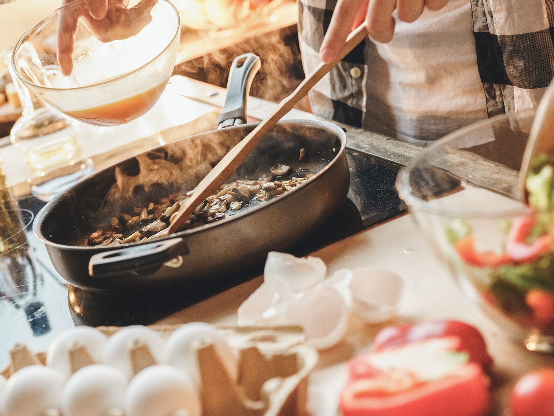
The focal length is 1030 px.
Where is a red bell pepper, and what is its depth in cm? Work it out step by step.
Pixel: (437, 331)
Edge pixels: (379, 331), (485, 343)
Span in pixels = √((485 − 379)² + (343 − 331)²) = 107 px
Physical span ≈ 6.8 cm
Depth = focal length × physical span / span in pixels = 1030 × 6.8 / 107 = 65.5 cm
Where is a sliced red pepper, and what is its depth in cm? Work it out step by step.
Pixel: (413, 396)
Edge pixels: (341, 409), (486, 380)
Span in pixels = √((486 − 341)² + (409 − 380)²) = 148 px
Physical span ≈ 8.7 cm
Depth = focal length × physical span / span in pixels = 1030 × 8.7 / 148 = 60.5 cm
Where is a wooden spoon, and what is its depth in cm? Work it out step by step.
Pixel: (258, 135)
Edge pixels: (168, 232), (365, 26)
Span in pixels = √((365 − 168)² + (232 − 26)²) = 285 px
Physical span ≈ 24.0 cm
Depth = focal length × physical span / span in pixels = 1030 × 24.0 / 285 = 86.7 cm
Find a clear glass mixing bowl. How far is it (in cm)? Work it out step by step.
Pixel: (102, 57)
Edge pixels: (19, 77), (179, 38)
Span in pixels = √((179 − 19)² + (77 − 38)²) = 165 px
Physical span ≈ 15.8 cm
Depth = focal length × physical span / span in pixels = 1030 × 15.8 / 165 = 98.6 cm
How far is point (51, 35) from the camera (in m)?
0.992
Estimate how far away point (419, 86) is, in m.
1.110
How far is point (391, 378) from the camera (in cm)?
61.9
